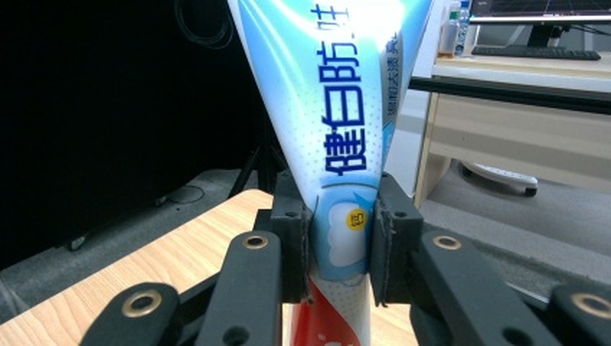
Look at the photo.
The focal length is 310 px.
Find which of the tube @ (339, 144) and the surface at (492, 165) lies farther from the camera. The surface at (492, 165)
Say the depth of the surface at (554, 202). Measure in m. 1.57 metres
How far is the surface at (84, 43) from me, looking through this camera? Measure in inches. 43 inches
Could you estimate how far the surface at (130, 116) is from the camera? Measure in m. 1.32 metres
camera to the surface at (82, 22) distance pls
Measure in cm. 107 centimetres
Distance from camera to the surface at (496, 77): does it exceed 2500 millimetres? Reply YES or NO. NO
